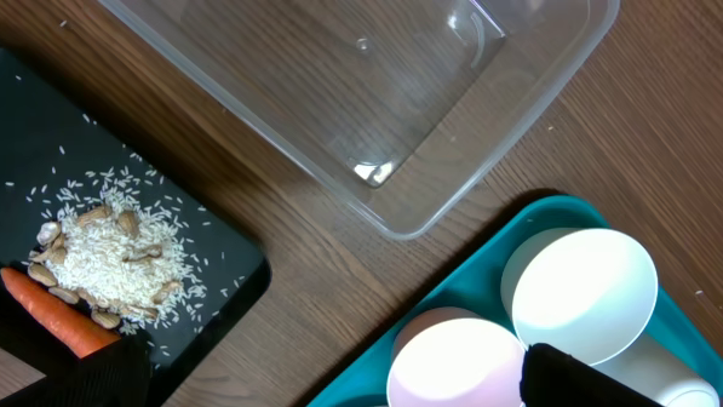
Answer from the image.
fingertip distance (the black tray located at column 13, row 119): 12.8in.
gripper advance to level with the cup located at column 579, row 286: 8.4in.
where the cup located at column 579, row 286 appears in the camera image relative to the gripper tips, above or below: Above.
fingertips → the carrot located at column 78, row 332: 12.1in.
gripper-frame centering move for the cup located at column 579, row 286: 8.4in right and 5.2in down.
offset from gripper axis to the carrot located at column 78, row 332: 8.2in left and 5.8in down.
